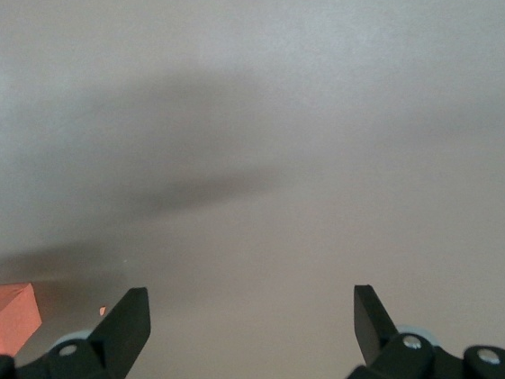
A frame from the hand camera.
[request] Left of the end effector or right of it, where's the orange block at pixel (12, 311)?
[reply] Left.
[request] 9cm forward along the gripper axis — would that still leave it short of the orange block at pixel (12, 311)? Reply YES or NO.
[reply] YES.
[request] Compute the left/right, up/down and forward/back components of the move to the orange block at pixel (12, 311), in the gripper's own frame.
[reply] 27.1cm left, 12.2cm down, 19.9cm forward.
